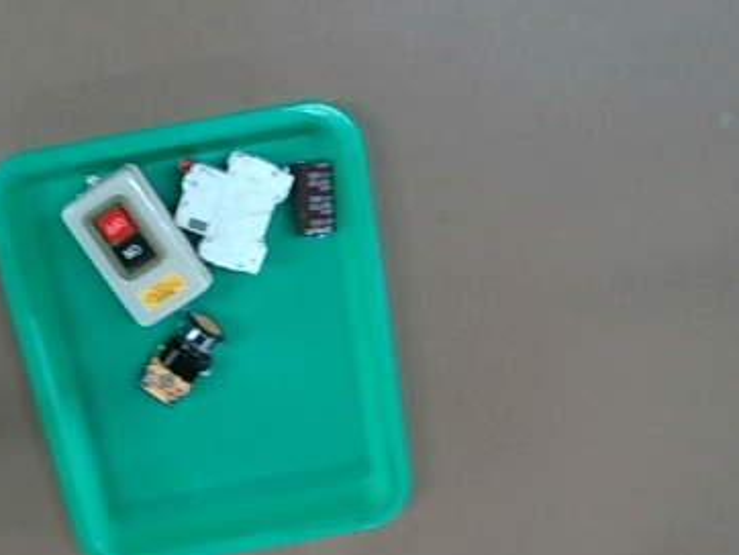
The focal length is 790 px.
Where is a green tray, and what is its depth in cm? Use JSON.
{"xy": [282, 451], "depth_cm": 63.3}
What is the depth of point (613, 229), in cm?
60.0
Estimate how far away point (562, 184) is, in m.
0.586
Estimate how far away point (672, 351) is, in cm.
63.4
